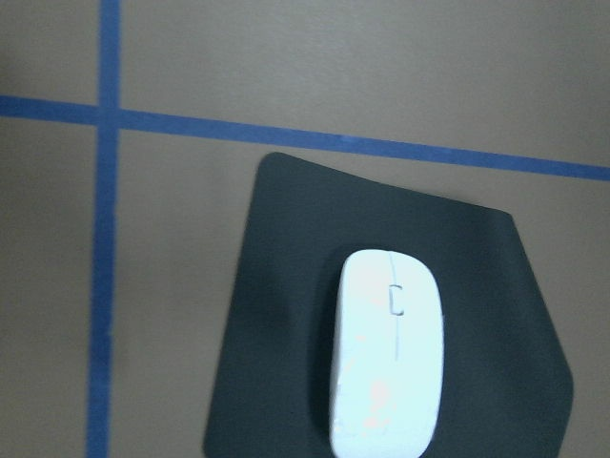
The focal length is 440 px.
- camera range to the surface at [388, 240]: 9.9 in
- camera range to the surface at [366, 405]: 8.1 in
- camera range to the surface at [208, 111]: 9.1 in
